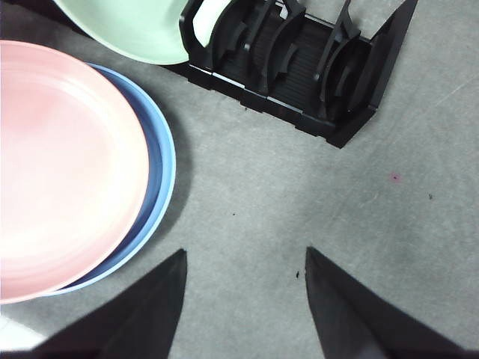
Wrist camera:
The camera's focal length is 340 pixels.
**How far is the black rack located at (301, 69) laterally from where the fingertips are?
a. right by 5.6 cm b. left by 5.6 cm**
a

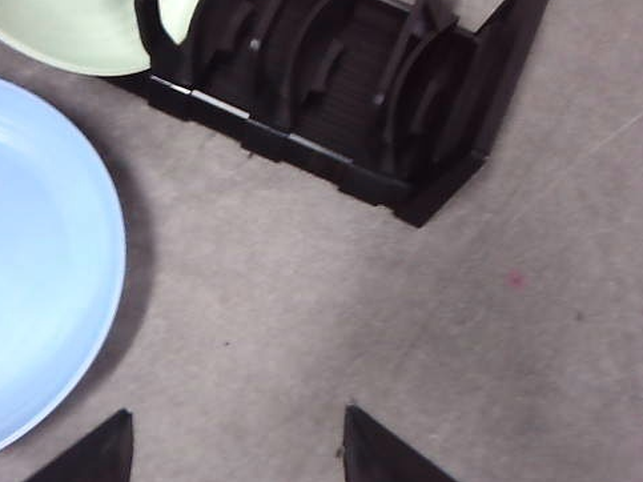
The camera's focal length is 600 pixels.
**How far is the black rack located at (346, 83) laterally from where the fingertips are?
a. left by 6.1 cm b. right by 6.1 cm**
b

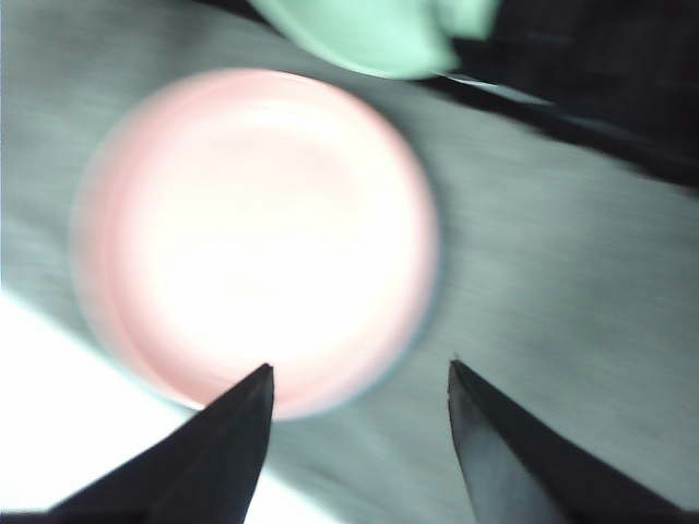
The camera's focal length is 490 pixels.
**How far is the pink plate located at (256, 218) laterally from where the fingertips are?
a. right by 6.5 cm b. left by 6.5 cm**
b

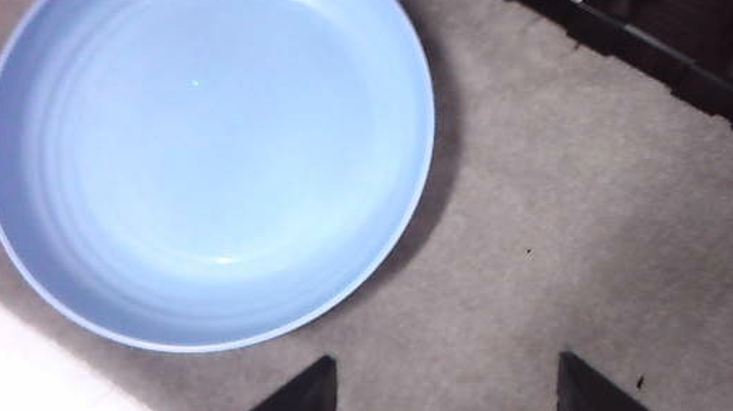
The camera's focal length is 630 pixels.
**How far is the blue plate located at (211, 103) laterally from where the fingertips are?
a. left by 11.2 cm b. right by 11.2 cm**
a

